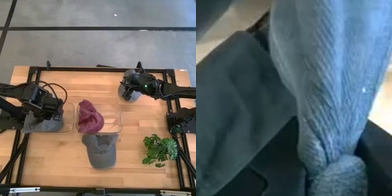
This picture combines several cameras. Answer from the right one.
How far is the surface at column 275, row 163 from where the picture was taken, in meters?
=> 0.075
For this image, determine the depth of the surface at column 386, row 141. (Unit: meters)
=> 0.088
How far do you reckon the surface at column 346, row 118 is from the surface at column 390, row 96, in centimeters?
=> 26.3
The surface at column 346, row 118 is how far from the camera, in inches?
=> 3.3
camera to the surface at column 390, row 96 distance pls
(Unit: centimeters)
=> 34.0
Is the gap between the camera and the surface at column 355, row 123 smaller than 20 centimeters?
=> yes
